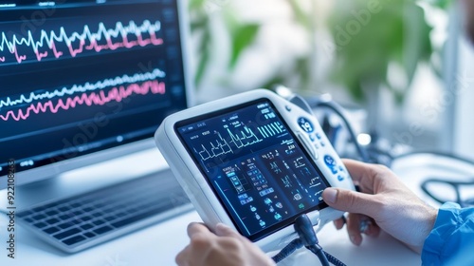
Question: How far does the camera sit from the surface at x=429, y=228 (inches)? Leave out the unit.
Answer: 38.4

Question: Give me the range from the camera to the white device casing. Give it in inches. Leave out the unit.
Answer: 36.0

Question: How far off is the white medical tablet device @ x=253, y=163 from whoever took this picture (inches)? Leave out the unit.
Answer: 38.1

